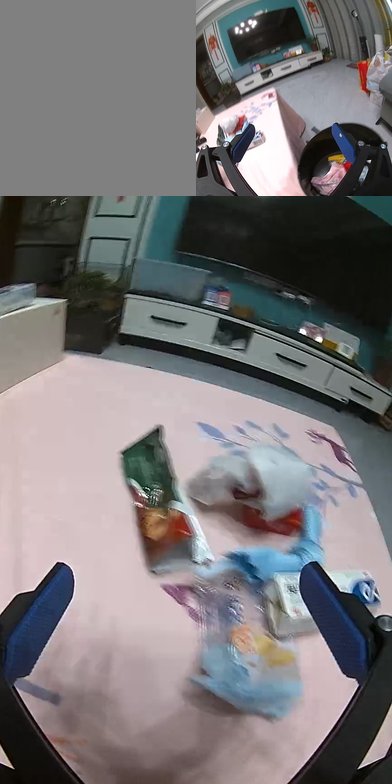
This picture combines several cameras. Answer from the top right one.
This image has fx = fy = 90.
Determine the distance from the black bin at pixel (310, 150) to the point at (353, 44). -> 2.19 m
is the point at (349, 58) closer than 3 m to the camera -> yes
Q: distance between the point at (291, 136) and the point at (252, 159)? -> 0.16 m
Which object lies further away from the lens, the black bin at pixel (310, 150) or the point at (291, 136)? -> the point at (291, 136)
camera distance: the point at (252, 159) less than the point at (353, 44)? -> yes
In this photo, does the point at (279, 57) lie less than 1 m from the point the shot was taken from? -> no
